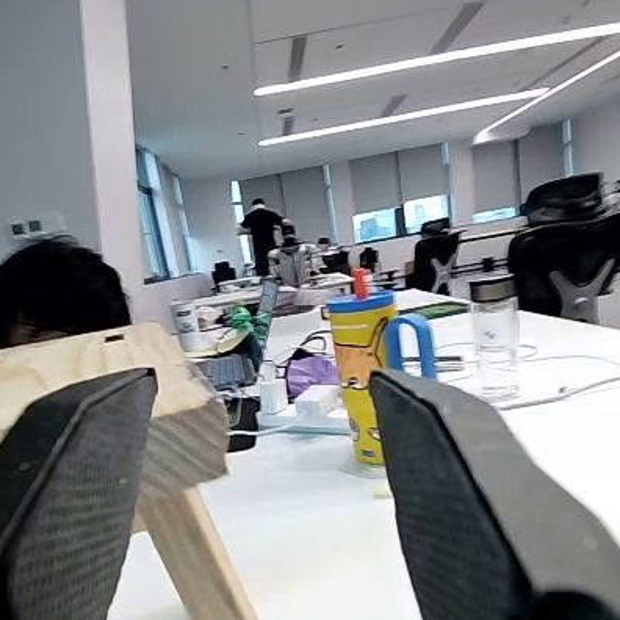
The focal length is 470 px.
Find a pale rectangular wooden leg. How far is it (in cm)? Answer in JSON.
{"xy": [179, 523], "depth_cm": 14.7}
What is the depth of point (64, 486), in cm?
6.3
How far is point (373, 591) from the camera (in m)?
0.375
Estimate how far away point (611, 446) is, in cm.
52.7
